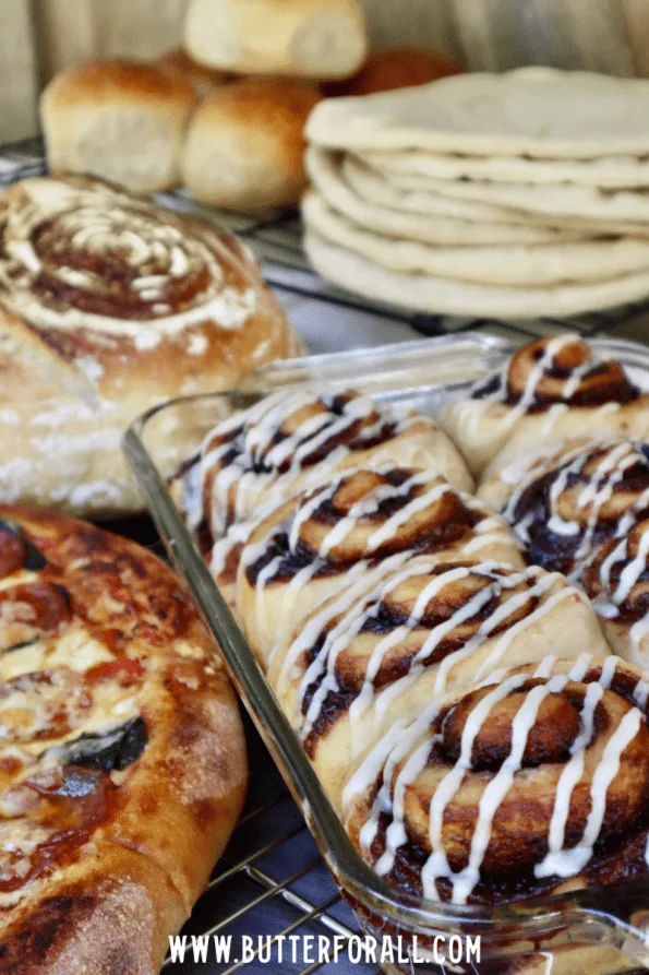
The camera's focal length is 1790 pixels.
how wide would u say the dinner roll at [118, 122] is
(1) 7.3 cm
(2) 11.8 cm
(1)
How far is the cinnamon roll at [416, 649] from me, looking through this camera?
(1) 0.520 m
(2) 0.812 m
(1)
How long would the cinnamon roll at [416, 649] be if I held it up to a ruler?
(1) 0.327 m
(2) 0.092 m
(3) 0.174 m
(2)
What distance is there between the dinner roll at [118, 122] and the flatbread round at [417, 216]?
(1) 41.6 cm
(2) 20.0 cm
(2)
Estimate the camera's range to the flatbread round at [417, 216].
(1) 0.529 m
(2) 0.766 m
(2)
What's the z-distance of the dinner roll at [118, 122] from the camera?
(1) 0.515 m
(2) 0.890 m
(2)
